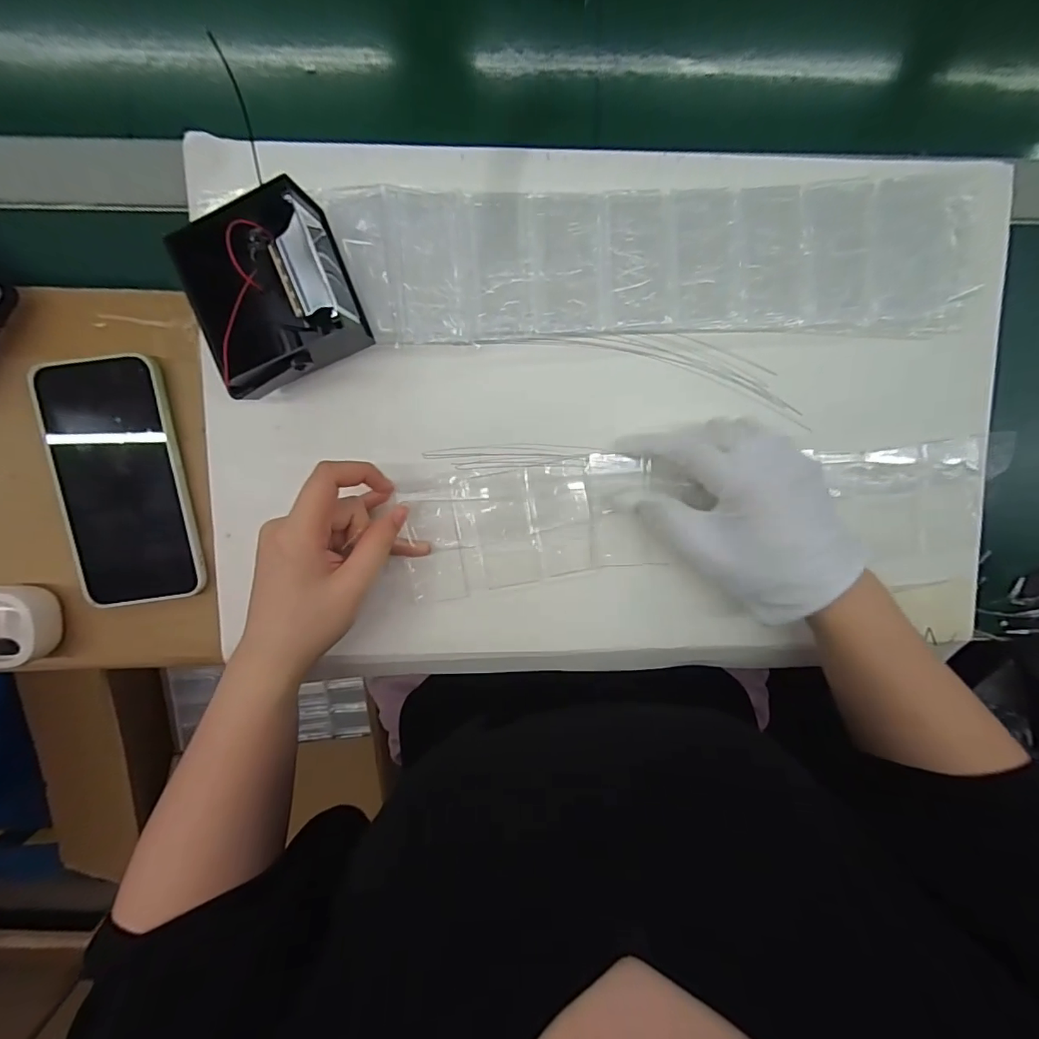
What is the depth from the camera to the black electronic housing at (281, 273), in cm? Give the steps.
Opposite edges: (233, 200), (310, 372)
Real span parallel to the image plane ≈ 11.2 cm
Span in the image = √((310 - 233)² + (372 - 200)²) = 188 px
Focal length ≈ 480 px
Distance = focal length × real span / span in the image = 480 × 11.2 / 188 = 28.6 cm
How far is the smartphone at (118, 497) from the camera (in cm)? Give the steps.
Opposite edges: (89, 359), (150, 603)
Real span parallel to the image plane ≈ 16.2 cm
Span in the image = √((150 - 89)² + (603 - 359)²) = 252 px
Distance = focal length × real span / span in the image = 480 × 16.2 / 252 = 30.9 cm
